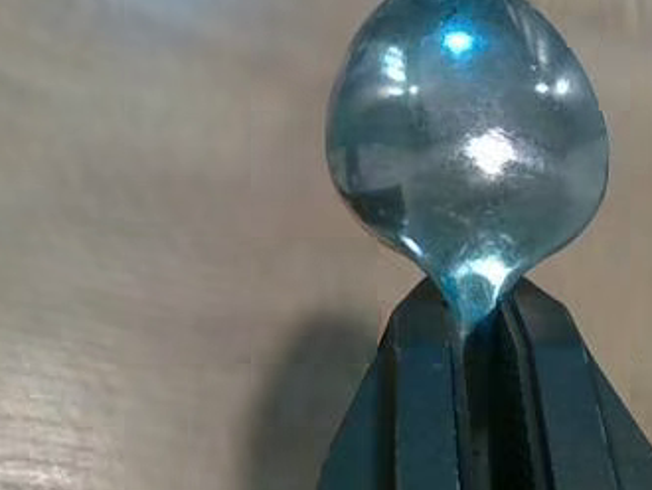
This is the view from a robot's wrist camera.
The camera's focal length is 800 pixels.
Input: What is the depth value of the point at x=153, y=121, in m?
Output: Roughly 0.146 meters
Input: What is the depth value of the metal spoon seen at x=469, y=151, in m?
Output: Roughly 0.103 meters
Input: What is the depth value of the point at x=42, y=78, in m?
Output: Roughly 0.145 meters
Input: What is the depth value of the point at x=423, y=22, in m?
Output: Roughly 0.112 meters
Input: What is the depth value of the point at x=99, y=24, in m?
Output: Roughly 0.157 meters
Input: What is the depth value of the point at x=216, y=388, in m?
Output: Roughly 0.109 meters
